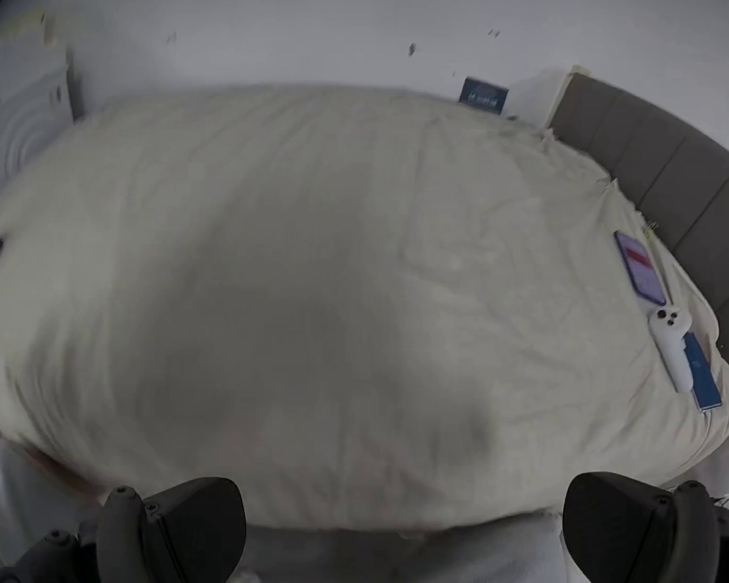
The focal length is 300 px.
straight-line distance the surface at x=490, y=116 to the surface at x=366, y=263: 88 cm
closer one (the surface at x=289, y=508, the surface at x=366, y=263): The surface at x=289, y=508
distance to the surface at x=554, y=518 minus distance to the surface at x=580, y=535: 10 cm
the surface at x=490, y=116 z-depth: 84 cm
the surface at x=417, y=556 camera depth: 14 cm
